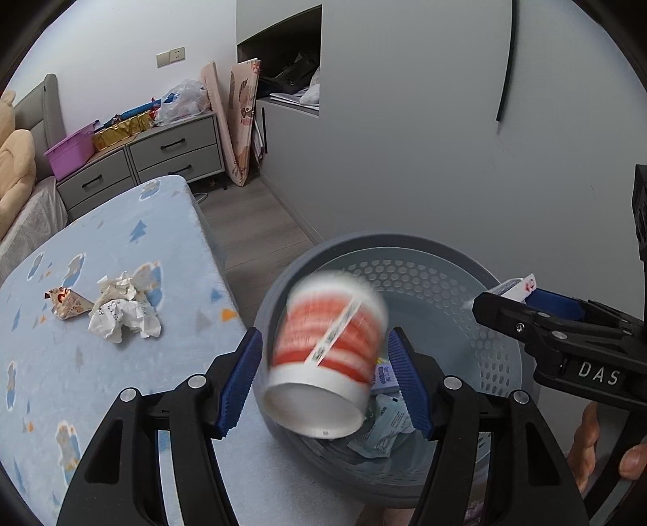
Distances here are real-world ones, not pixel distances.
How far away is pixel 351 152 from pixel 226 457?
0.627 meters

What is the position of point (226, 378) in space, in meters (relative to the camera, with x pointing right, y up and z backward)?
(-0.035, -0.036, -0.078)

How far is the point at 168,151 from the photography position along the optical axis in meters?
0.921

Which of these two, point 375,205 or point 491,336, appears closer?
point 491,336

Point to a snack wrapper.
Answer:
(65, 302)

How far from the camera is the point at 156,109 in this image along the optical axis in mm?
839

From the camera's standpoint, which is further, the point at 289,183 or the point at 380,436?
the point at 289,183

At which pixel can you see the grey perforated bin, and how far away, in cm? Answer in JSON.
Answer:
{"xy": [441, 291], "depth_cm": 28.7}

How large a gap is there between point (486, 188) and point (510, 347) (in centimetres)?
23.8

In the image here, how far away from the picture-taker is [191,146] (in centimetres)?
98.0

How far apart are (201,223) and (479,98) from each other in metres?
0.448

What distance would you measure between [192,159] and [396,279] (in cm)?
120.5

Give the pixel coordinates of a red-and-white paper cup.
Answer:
(328, 356)

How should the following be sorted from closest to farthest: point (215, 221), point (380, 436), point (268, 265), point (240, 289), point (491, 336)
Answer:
point (491, 336), point (380, 436), point (240, 289), point (268, 265), point (215, 221)

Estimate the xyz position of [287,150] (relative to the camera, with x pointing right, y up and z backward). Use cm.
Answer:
(-14.6, 49.3, -88.3)

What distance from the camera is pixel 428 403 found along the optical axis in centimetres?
6.8

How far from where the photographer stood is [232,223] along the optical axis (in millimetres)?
1060

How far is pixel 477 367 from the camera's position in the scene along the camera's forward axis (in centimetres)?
24.7

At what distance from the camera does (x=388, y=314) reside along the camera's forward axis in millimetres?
348

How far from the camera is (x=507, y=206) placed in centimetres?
28.0

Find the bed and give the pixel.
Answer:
[101,243]
